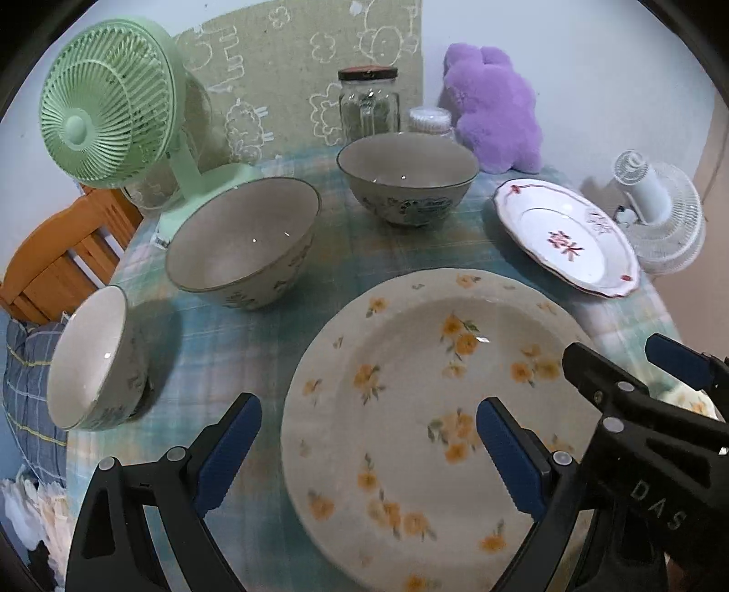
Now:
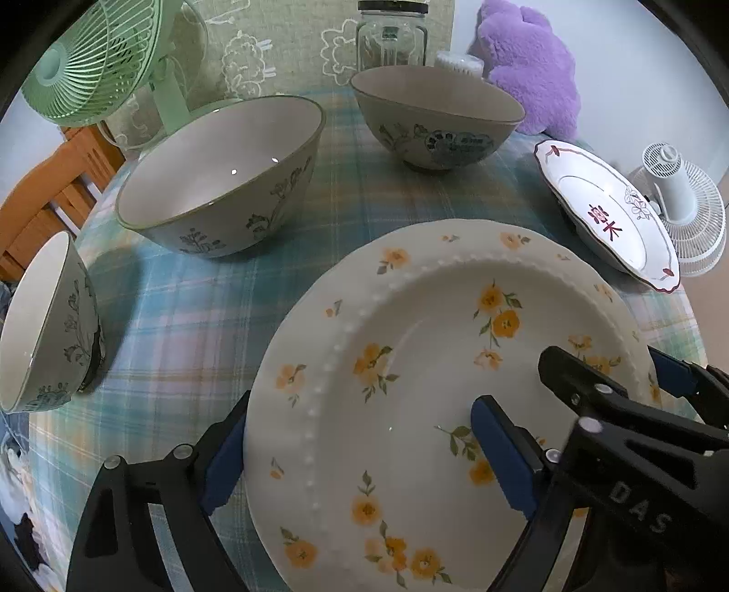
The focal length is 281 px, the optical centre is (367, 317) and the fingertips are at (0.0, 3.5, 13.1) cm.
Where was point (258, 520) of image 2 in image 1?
[291, 485]
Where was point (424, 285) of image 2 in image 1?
[400, 322]
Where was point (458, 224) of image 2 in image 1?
[423, 274]
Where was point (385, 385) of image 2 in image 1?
[377, 393]
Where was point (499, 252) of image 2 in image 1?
[455, 291]
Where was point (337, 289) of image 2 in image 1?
[340, 330]
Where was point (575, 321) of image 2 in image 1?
[524, 335]
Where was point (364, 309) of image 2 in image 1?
[358, 341]
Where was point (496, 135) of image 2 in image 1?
[454, 195]
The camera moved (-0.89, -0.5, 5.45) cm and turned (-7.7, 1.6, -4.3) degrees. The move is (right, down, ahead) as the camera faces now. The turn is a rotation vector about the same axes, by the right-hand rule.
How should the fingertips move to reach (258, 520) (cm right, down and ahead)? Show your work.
Match in image 1: (291, 485)
Lens distortion: too large to triangulate
Depth by eye ≈ 7.3 cm
Right of the camera ≈ -3.8 cm
Down from the camera ≈ 7.0 cm
Offset = (right, down, depth) - fingertips = (-3.8, 7.0, 7.3) - (0.0, 3.5, 13.1) = (-3.8, 3.5, -5.8) cm
Would closing now pinch that exact spot? no
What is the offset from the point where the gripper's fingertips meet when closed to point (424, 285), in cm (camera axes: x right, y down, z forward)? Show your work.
Match in image 1: (400, 322)
Lens distortion: small
Corrected for the turn = (400, 322) rotated by (7.7, -1.6, 4.3) degrees = (393, 286)
Parallax in x = 393 - 424 = -31 px
Pixels from centre = 393 - 367 = 26 px
Depth = (focal length · move right - pixels from centre · move ahead) / parallax = (281 · (-0.89) - 26 · 5.45) / (-31) = (-250.09 - 141.7) / (-31) = -391.79 / (-31) = 12.6 cm
Right of the camera = (x - centre x) · depth / focal length = (424 - 367) · 12.6 / 281 = 2.6 cm
Down from the camera = (y - centre y) · depth / focal length = (285 - 317) · 12.6 / 281 = -1.4 cm
Offset = (right, down, depth) - fingertips = (2.6, -1.4, 12.6) - (0.0, 3.5, 13.1) = (2.6, -4.9, -0.5) cm
Would closing now pinch that exact spot? no
